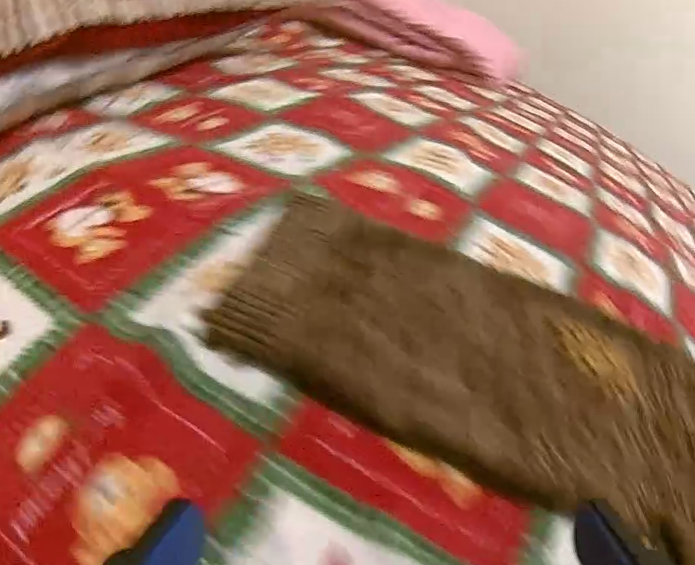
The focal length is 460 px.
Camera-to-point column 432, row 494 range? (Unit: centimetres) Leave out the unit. 14.3
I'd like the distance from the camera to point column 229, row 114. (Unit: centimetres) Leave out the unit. 37.0
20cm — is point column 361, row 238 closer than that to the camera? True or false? false
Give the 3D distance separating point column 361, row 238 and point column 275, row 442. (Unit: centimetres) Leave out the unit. 13.2
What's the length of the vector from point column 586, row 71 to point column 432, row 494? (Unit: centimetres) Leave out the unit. 191.4
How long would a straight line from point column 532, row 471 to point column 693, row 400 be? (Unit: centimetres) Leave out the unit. 16.1
